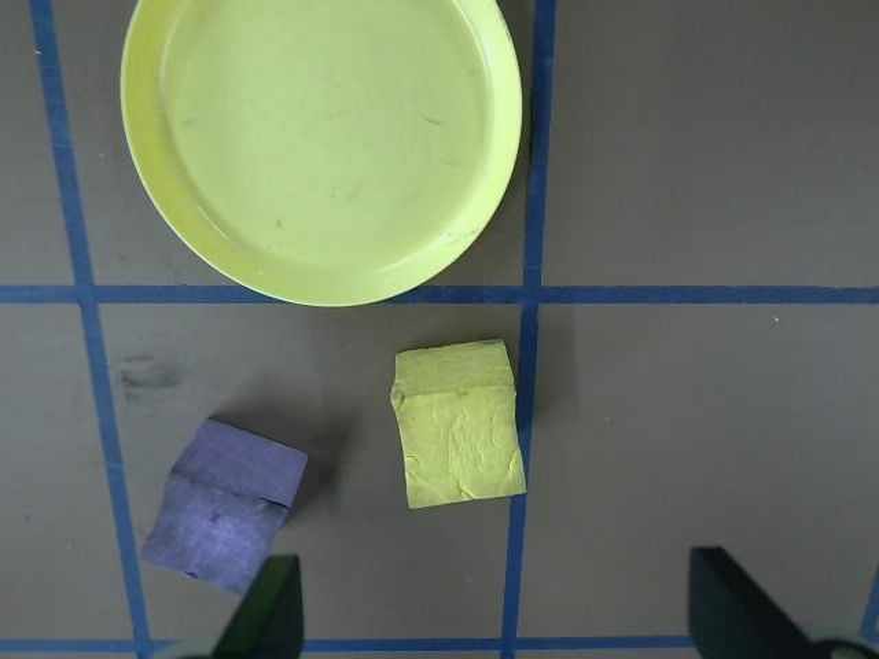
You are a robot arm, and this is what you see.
the block at <453, 394> - width: 5 cm
the block at <453, 394> actual length: 8 cm
the block at <453, 394> range from camera: 30 cm
